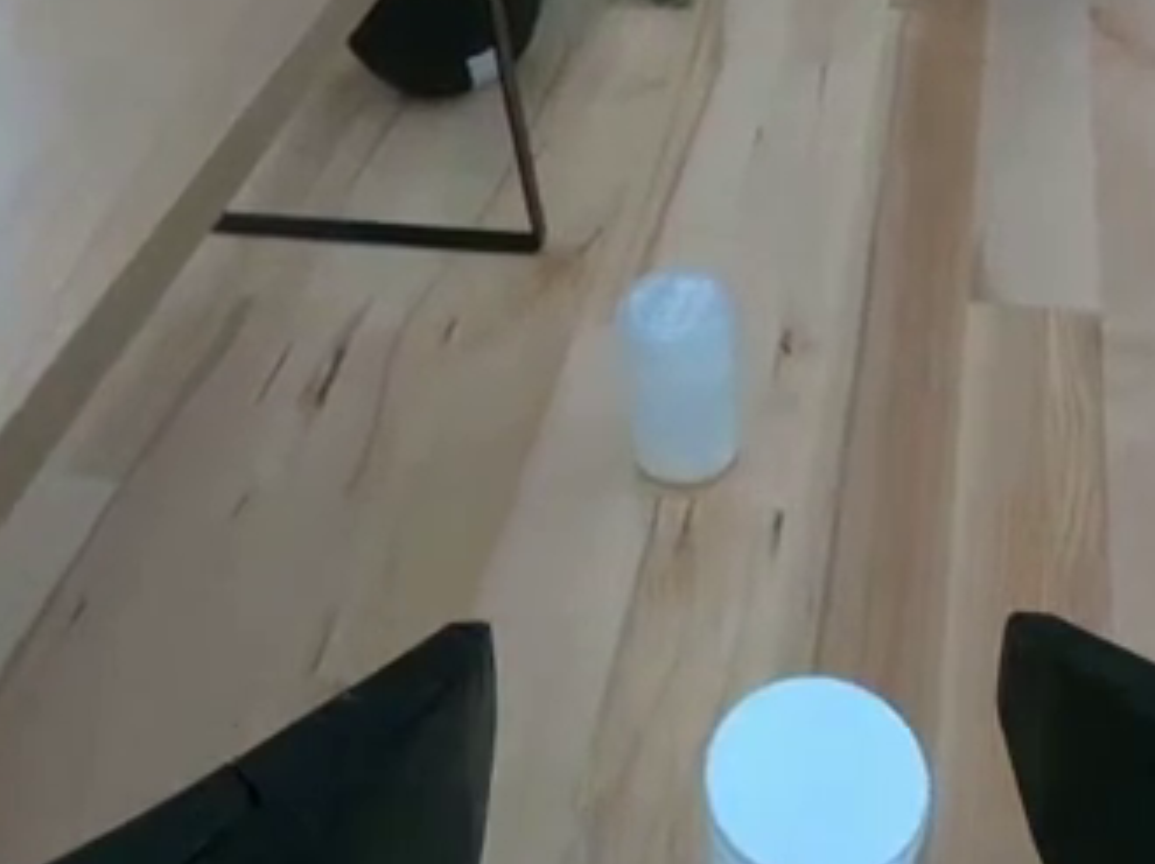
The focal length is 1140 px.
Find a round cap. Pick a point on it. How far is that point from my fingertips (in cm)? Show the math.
Where the fingertips would meet: at (745, 672), depth ~ 11.0 cm
Round cap: at (820, 788), depth ~ 19.7 cm
Forward = object depth - fingertip depth = 19.7 - 11.0 = 8.7 cm
Right of the fingertips ~ 2.1 cm
Down from the fingertips ~ 3.6 cm
Total distance = sqrt(forward**2 + right**2 + down**2) = sqrt(8.7**2 + 2.1**2 + 3.6**2) = 9.6 cm
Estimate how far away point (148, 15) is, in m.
0.266
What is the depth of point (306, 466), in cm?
37.2
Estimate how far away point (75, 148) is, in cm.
23.2
